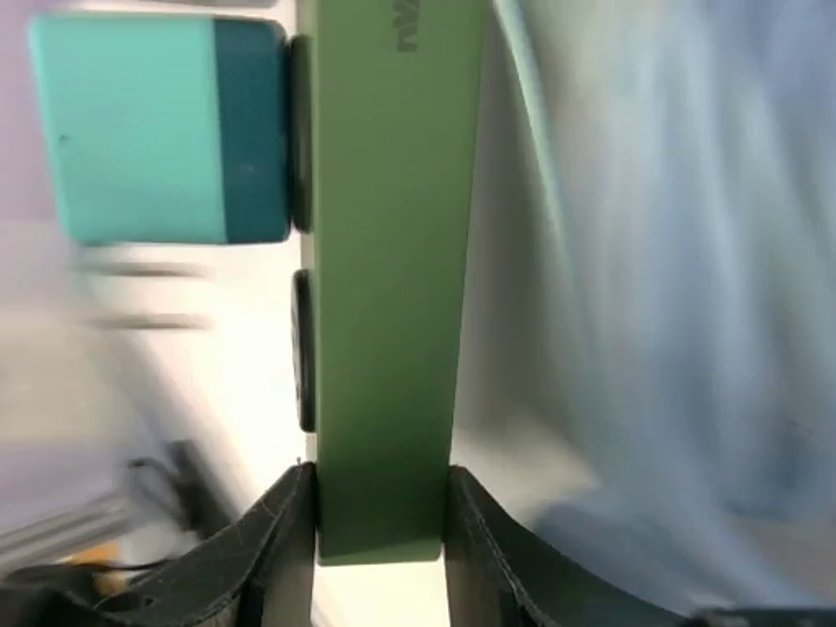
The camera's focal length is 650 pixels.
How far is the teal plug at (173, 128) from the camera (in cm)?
10.7
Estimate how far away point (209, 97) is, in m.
0.108
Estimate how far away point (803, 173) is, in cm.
9.7
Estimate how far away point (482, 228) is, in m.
0.154
